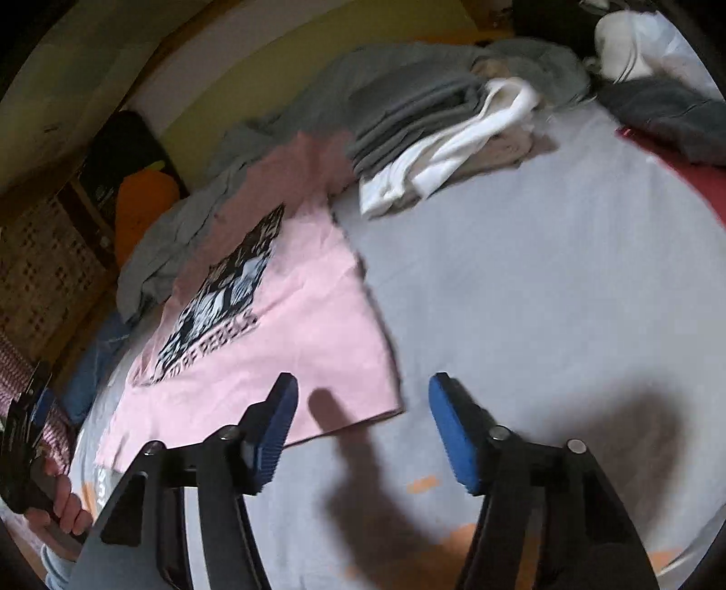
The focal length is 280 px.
the pink T-shirt located at x=291, y=313 distance from viewpoint: 8 inches.
camera distance difference pixel x=284, y=331 vs the pale bed sheet located at x=522, y=282: 3 inches.
farther from camera (pixel x=163, y=136 vs pixel x=526, y=440): Pixel x=163, y=136.
lens-to-pixel x=559, y=373 distance: 3 inches.
3D distance between the pale bed sheet located at x=522, y=282 and the pink T-shirt located at x=291, y=313: 6 inches.
depth order pixel x=546, y=328 vs pixel x=429, y=166 - farther: Pixel x=429, y=166.
pixel x=527, y=241 z distance from camera: 5 inches.
